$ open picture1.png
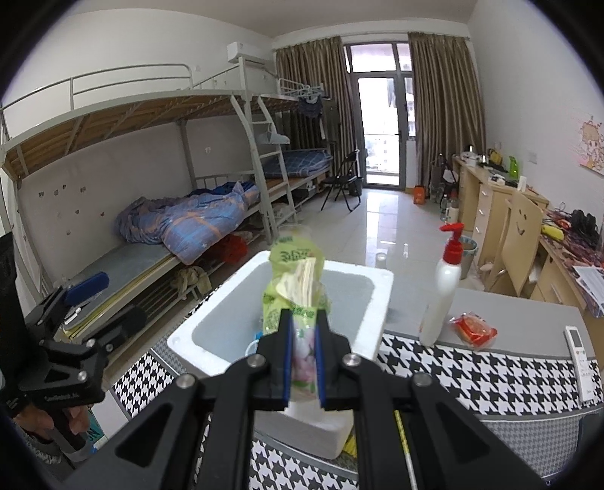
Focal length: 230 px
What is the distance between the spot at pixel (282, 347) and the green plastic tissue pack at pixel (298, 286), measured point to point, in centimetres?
4.4
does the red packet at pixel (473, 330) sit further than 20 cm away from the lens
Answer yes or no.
yes
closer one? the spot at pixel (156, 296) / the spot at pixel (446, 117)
spot at pixel (156, 296)
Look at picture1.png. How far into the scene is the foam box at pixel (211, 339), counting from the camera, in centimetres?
21.8
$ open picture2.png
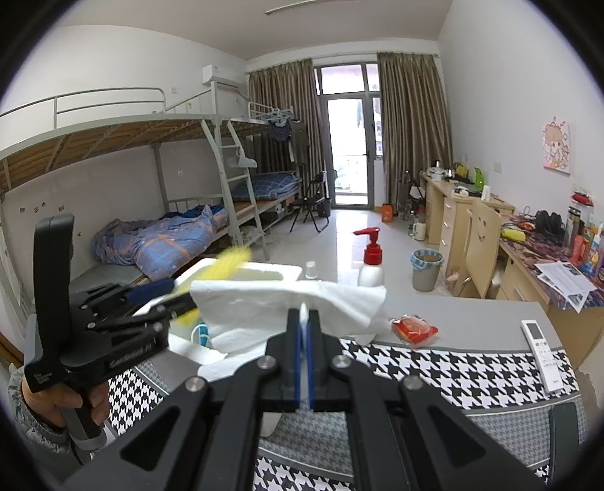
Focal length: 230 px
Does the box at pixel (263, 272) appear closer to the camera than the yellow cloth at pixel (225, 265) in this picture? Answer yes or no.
no
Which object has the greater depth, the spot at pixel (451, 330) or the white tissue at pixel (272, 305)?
spot at pixel (451, 330)
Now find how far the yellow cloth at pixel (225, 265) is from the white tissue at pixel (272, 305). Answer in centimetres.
13.3
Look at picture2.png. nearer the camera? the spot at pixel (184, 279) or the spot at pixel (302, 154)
spot at pixel (184, 279)
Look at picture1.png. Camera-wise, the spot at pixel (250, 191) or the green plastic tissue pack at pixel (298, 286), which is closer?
green plastic tissue pack at pixel (298, 286)
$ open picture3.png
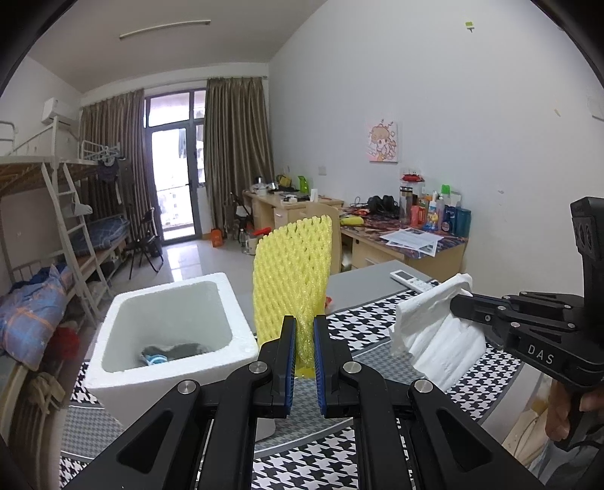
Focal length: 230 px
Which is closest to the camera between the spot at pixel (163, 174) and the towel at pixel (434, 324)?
towel at pixel (434, 324)
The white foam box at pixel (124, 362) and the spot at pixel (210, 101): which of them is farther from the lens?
spot at pixel (210, 101)
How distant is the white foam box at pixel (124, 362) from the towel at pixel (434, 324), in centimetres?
30.6
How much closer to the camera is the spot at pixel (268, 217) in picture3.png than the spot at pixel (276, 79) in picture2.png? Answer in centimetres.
49.4
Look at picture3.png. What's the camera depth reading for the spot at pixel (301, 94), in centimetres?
233.2
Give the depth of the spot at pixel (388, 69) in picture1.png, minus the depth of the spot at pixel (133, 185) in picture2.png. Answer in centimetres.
69.1
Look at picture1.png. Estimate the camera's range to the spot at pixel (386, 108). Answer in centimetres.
297.1
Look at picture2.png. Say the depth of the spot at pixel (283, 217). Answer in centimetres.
366.1
